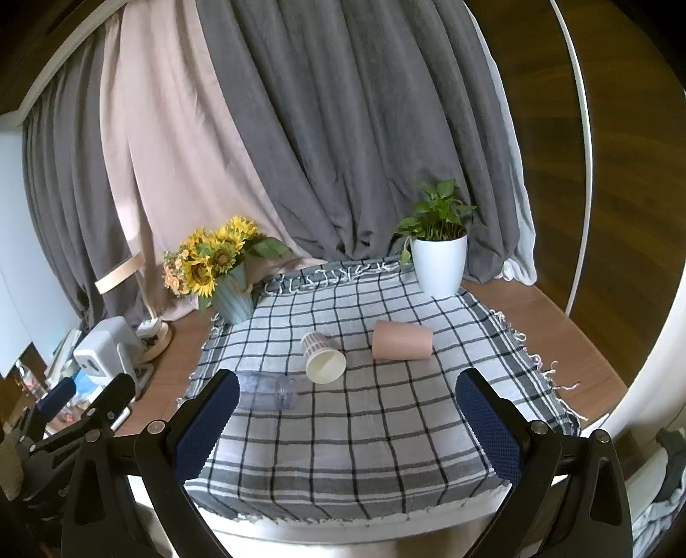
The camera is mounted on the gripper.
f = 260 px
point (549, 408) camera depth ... 301 mm
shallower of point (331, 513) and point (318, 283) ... point (331, 513)
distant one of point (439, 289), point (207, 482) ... point (439, 289)
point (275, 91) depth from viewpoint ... 492 mm
